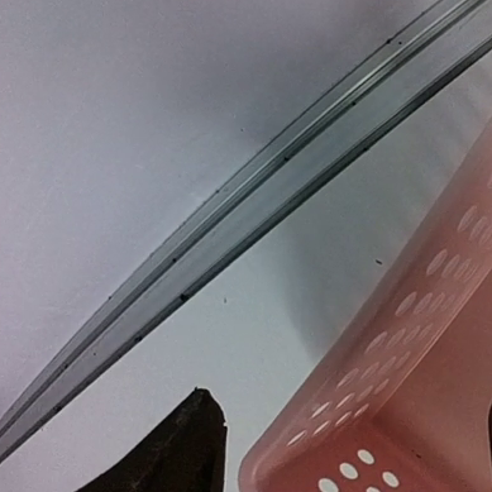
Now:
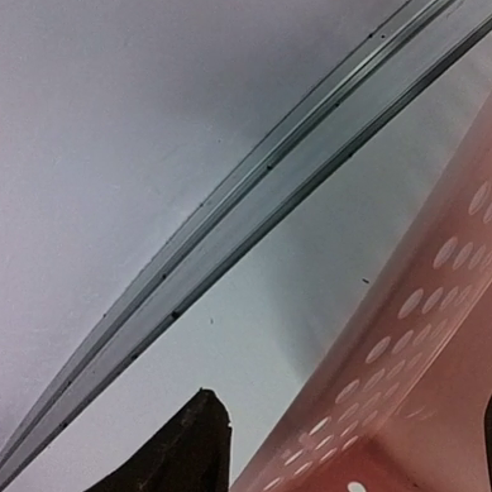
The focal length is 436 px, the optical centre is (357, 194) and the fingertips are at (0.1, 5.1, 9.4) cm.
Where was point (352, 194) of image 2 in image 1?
[367, 184]
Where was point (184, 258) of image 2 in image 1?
[196, 242]
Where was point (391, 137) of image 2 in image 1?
[405, 134]
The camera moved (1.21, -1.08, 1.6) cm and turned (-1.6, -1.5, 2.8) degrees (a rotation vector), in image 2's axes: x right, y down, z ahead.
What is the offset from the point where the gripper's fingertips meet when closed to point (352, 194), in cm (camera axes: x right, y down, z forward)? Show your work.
Same point in image 1: (367, 184)
Lens distortion: small
With the camera's turn undone = (367, 184) rotated by (1.6, 1.5, -2.8) degrees = (378, 171)
Shift in x = 378 - 352 = 26 px
Pixels from centre = 378 - 357 = 21 px
Depth = (focal length × move right - pixels from centre × move ahead) / shift = (436 × 1.21 - 21 × 1.6) / 26 = (527.56 - 33.6) / 26 = 493.96 / 26 = 19.0 cm
Right of the camera = (x - centre x) × depth / focal length = (352 - 357) × 19.0 / 436 = -0.2 cm
Down from the camera = (y - centre y) × depth / focal length = (194 - 194) × 19.0 / 436 = 0.0 cm
From the fingertips = (right, down, depth) - fingertips = (-0.2, 0.0, 19.0) - (0.1, 5.1, 9.4) = (-0.3, -5.1, 9.6) cm
Between the fingers? no
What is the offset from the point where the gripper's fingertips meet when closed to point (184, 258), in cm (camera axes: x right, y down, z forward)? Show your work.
Same point in image 1: (196, 242)
Lens distortion: too large to triangulate
Depth ≈ 24.9 cm
Right of the camera ≈ -10.5 cm
Down from the camera ≈ 3.9 cm
From the fingertips = (right, down, depth) - fingertips = (-10.5, 3.9, 24.9) - (0.1, 5.1, 9.4) = (-10.6, -1.2, 15.5) cm
Between the fingers? no
